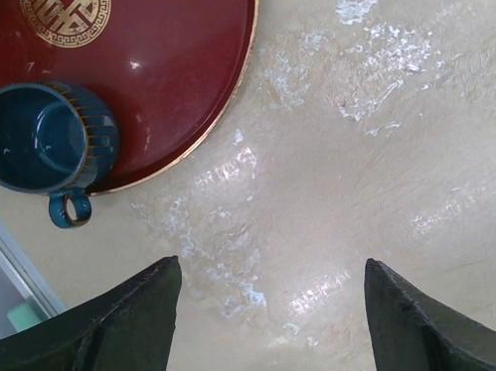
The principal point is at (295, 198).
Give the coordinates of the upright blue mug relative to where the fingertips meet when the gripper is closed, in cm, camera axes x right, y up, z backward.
(-19.3, 6.5, -18.8)

